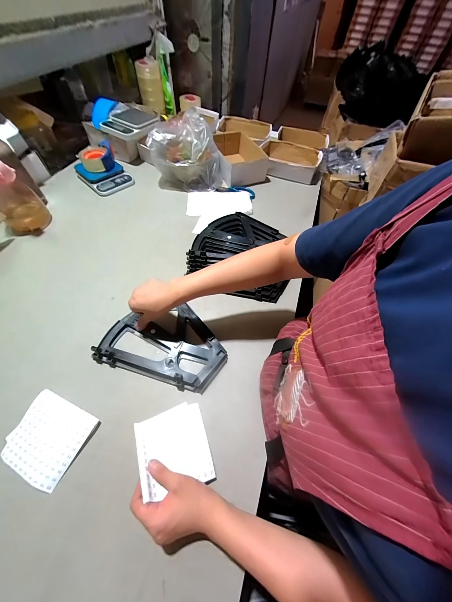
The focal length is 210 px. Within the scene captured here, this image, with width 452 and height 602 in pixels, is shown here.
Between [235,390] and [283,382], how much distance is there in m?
0.176

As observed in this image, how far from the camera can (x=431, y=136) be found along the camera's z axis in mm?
473

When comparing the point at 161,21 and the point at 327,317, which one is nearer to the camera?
the point at 327,317

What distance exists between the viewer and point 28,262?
2.078ft

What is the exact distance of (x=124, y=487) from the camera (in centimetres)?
36.9

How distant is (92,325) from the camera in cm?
52.1

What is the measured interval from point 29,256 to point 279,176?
0.941 m

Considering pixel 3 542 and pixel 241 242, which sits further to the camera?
pixel 241 242

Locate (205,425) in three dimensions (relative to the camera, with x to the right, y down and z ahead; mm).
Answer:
(-40, 242, 413)

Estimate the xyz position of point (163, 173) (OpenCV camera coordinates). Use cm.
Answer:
(-23.9, -48.7, 81.1)

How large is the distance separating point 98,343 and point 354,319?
1.651 feet

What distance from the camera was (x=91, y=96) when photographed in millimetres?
1133

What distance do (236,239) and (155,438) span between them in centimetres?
50.4

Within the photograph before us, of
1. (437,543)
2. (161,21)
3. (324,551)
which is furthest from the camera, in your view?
(161,21)

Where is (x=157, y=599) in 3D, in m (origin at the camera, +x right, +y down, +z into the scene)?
(-0.098, 0.426, 0.303)

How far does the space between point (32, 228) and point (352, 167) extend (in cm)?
112.7

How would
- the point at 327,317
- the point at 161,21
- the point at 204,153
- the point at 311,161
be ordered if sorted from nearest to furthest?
the point at 327,317, the point at 204,153, the point at 311,161, the point at 161,21

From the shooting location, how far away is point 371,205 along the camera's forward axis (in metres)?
0.248

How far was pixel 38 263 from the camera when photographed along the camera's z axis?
63.7 cm

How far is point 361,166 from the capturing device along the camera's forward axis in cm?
81.4

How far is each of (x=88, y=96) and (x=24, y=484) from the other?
163.5cm

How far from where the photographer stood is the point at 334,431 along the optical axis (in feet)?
0.660

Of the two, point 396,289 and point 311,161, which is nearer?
point 396,289
